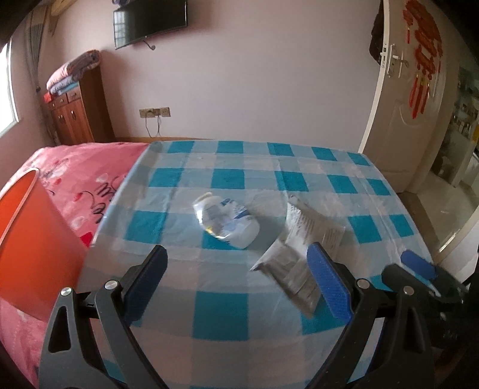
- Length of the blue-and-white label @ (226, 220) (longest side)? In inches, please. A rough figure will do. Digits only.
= 4
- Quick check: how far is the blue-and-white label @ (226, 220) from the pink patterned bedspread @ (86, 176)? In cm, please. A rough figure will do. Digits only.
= 59
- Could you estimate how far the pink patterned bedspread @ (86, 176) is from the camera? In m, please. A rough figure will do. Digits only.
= 0.49
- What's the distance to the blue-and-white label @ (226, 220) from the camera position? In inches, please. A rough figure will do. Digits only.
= 9
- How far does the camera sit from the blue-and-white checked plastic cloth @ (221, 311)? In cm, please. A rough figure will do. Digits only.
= 16
